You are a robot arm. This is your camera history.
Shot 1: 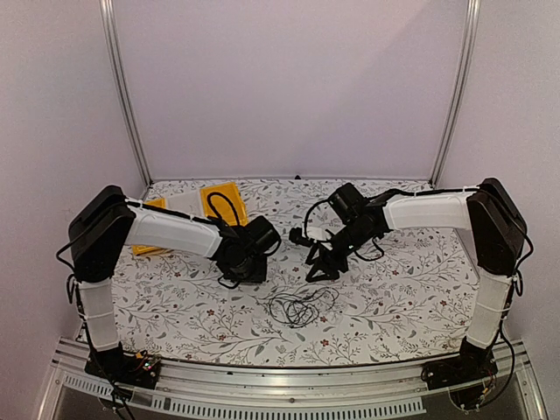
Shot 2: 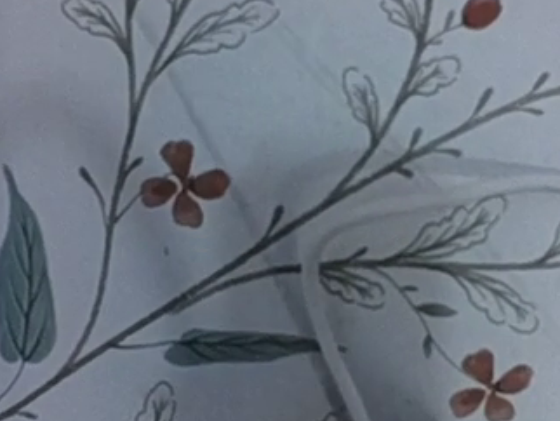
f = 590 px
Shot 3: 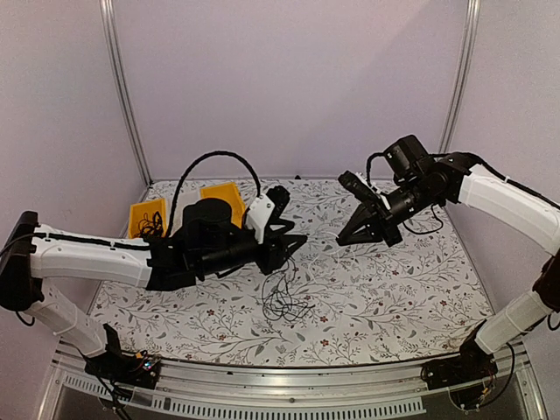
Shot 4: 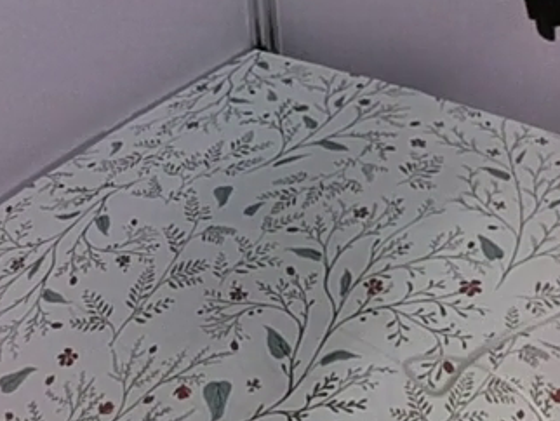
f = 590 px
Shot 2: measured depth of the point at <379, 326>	3.8 in
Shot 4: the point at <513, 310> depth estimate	16.5 in
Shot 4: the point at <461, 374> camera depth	15.0 in
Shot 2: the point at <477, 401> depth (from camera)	3.7 in
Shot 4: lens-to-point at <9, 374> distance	16.3 in
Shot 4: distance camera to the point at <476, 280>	17.6 in
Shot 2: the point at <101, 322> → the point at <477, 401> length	2.6 in
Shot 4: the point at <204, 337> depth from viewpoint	17.0 in
